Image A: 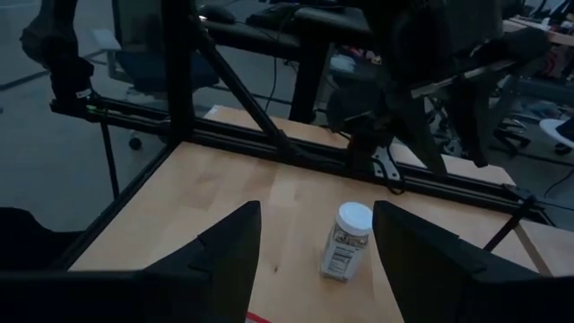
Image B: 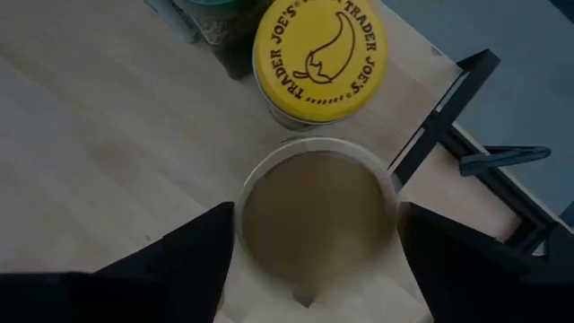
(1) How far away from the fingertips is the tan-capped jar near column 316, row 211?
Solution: 0.1cm.
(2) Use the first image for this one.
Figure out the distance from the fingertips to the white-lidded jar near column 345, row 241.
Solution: 25.5cm.
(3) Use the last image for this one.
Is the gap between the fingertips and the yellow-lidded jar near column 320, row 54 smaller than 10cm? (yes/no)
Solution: Yes.
